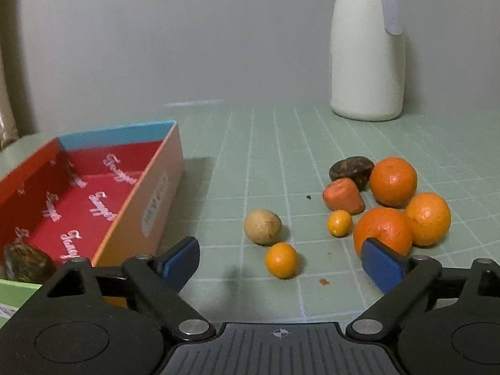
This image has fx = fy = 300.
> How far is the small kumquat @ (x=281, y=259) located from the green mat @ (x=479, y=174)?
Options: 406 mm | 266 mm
266 mm
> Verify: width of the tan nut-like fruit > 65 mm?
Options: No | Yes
No
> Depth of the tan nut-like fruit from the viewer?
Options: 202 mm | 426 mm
202 mm
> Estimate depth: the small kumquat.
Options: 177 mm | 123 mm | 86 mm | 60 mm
177 mm
